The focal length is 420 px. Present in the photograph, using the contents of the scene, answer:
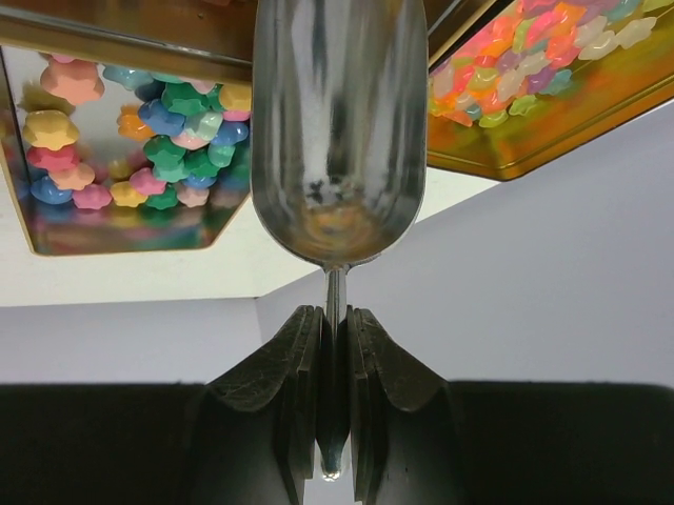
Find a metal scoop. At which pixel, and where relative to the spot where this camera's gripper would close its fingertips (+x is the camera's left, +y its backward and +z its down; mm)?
[337, 137], offset (-4, 37, -50)

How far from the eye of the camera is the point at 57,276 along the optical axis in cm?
44.5

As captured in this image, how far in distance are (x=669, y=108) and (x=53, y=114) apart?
0.494 meters

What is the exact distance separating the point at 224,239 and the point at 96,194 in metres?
0.187

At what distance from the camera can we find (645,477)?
1.14 inches

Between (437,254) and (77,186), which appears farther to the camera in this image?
(437,254)

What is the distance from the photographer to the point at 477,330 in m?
0.499

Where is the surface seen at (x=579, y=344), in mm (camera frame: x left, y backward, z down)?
(-252, -422, 96)

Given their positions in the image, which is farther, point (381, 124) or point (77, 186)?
point (77, 186)

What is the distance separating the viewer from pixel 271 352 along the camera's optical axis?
93 mm

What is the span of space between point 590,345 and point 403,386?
0.427 m

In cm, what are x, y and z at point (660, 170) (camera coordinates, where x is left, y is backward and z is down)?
(-30.8, -38.7, -7.6)

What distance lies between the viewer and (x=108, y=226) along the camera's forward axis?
0.298m

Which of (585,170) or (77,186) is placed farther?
(585,170)

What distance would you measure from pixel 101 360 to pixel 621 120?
66.4cm

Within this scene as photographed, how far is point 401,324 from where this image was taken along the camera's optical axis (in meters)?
0.575

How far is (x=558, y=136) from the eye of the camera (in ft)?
0.952

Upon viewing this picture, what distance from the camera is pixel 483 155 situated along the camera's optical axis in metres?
0.308
